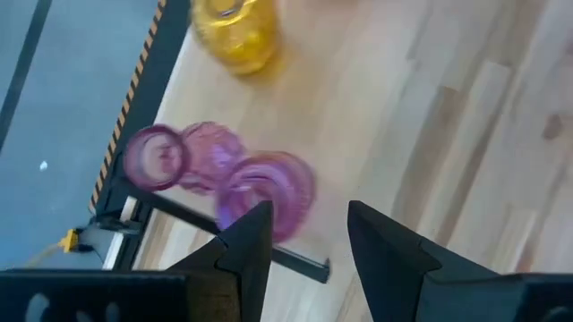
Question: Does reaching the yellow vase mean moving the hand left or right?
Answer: left

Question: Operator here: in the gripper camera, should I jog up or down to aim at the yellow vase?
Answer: up

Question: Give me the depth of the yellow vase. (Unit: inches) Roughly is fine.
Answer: 7

